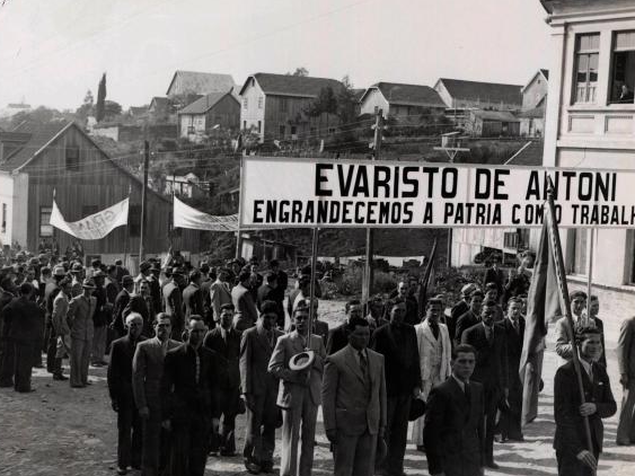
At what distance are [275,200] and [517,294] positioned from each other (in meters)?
10.3

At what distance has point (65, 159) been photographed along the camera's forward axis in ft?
138

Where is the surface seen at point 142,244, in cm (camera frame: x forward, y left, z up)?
(2999, 586, -21)

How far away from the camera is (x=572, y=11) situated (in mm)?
20351

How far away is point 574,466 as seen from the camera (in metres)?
7.13

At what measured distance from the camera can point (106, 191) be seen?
4356 cm

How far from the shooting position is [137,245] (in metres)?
43.1

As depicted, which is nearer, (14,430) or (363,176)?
(363,176)

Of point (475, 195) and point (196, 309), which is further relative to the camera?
point (196, 309)

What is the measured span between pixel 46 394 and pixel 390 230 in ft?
102

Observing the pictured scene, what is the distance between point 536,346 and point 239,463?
3.45 m

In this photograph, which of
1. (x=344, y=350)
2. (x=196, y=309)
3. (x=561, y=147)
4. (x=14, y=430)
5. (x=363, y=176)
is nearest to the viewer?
(x=344, y=350)

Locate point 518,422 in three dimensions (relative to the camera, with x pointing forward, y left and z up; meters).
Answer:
(10.70, -2.41, -2.22)

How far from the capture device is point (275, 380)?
9.72 meters

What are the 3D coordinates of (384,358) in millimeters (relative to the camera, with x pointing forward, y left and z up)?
(8414, -628, -1133)

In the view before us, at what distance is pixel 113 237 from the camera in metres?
44.7

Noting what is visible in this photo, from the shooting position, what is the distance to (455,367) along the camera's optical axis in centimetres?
710

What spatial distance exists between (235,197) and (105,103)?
35.9 m

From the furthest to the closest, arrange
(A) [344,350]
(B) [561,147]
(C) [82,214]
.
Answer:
(C) [82,214] → (B) [561,147] → (A) [344,350]

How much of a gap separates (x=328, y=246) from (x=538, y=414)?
29.3 m

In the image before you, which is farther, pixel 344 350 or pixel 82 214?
pixel 82 214

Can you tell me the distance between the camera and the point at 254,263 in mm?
17712

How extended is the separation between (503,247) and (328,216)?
975 inches
